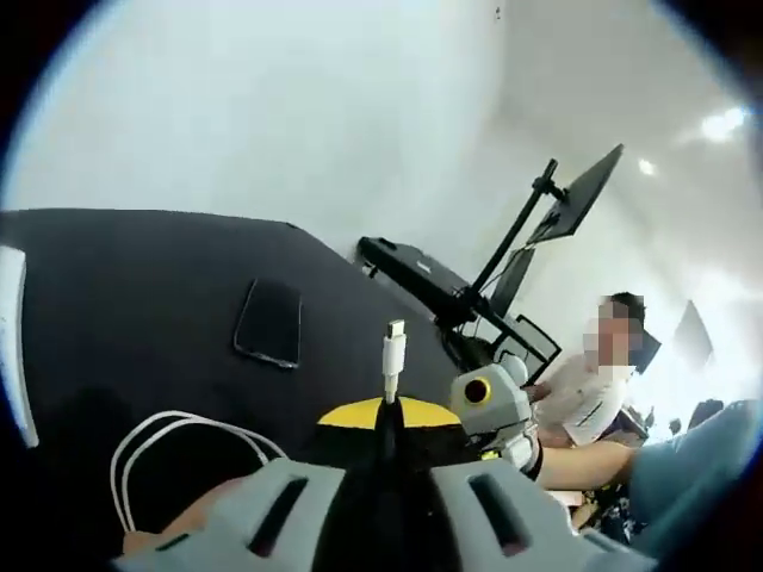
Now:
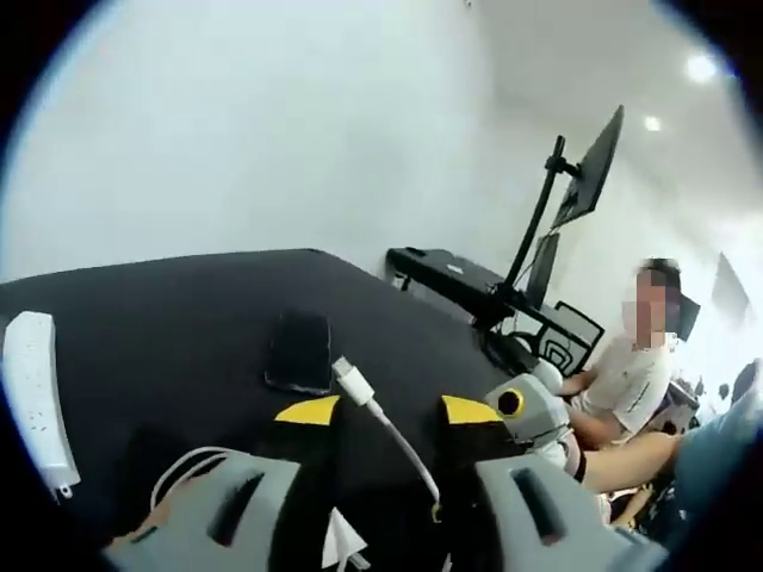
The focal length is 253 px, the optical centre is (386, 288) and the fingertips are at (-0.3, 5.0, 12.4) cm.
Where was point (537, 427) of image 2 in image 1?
[502, 418]
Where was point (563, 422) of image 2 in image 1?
[527, 416]
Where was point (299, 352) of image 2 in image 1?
[269, 322]
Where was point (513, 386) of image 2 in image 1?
[481, 375]
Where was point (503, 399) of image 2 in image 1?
[470, 387]
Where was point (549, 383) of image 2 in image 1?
[515, 376]
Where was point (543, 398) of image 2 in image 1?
[510, 390]
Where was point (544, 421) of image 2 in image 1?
[509, 413]
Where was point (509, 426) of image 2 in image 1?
[473, 420]
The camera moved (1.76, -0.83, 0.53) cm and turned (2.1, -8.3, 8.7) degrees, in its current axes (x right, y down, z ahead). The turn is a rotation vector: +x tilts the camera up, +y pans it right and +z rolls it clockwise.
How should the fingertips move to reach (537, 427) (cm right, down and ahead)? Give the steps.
Same point in image 1: (502, 418)
Lens distortion: too large to triangulate
Depth ≈ 16.5 cm
Right of the camera ≈ 13.0 cm
Down from the camera ≈ 12.0 cm
Offset = (right, down, depth) - fingertips = (13.0, 12.0, 16.5) - (-0.3, 5.0, 12.4) = (13.3, 7.0, 4.1) cm
If I closed now, would that point be between the fingertips? no
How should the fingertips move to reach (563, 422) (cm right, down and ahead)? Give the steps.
Same point in image 1: (527, 416)
Lens distortion: too large to triangulate
Depth ≈ 15.7 cm
Right of the camera ≈ 15.5 cm
Down from the camera ≈ 11.8 cm
Offset = (right, down, depth) - fingertips = (15.5, 11.8, 15.7) - (-0.3, 5.0, 12.4) = (15.8, 6.8, 3.3) cm
If I closed now, would that point be between the fingertips? no
